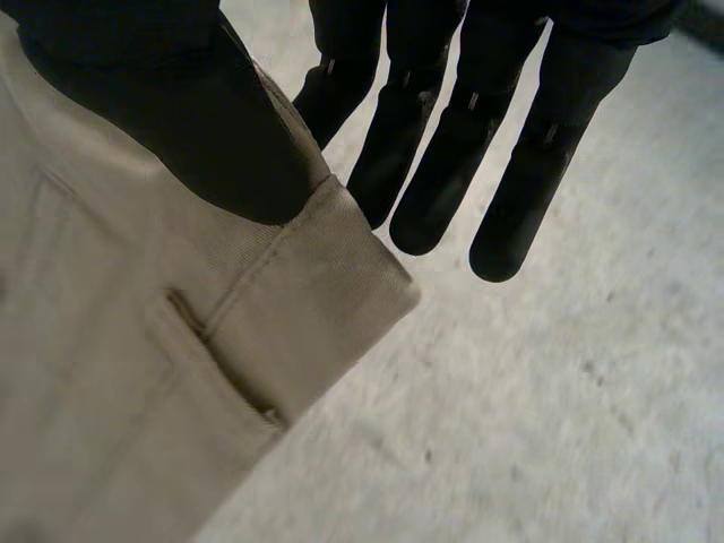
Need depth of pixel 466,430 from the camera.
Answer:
50.9 centimeters, roughly.
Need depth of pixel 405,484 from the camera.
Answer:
47.8 centimeters, roughly.
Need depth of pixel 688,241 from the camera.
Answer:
65.5 centimeters, roughly.
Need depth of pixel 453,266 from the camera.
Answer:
58.7 centimeters, roughly.
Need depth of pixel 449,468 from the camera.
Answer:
49.0 centimeters, roughly.
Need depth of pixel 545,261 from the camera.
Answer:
61.2 centimeters, roughly.
